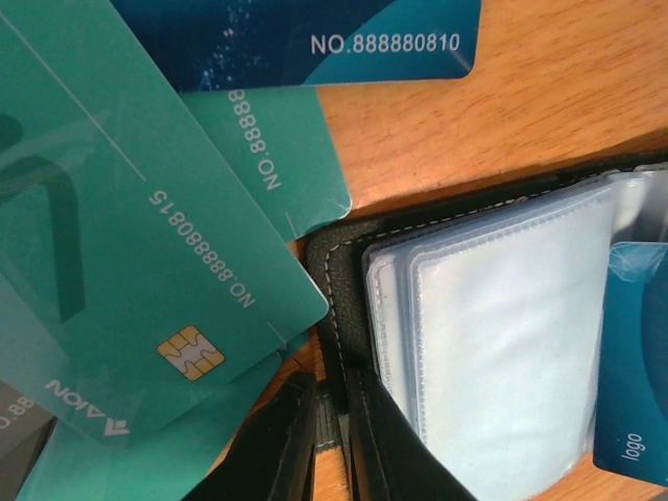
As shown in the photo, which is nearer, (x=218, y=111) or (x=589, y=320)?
(x=218, y=111)

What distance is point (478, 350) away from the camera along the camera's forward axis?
0.092m

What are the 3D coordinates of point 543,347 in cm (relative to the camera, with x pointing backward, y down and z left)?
(-9.9, 2.4, -5.2)

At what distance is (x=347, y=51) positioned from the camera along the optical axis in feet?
0.219

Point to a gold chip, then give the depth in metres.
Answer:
(191,353), 0.079 metres

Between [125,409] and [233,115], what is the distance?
60 mm

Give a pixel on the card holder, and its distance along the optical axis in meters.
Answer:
(334, 262), 0.081 meters

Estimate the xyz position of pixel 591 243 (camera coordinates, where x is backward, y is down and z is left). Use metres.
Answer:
(-0.092, -0.001, -0.059)

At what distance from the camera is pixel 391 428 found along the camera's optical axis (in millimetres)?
66

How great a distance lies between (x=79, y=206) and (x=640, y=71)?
0.114 metres

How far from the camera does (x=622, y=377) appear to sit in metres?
0.113

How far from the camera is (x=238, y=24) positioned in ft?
0.199

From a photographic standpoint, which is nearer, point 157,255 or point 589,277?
point 157,255

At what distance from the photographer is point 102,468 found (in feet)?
0.282

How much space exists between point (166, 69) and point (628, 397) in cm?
13.9

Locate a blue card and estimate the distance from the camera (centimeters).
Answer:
(314, 42), 6.5 centimeters

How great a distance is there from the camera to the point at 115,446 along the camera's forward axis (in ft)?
0.270

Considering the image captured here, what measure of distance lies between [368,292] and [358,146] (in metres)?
0.028

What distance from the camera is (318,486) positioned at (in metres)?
0.114
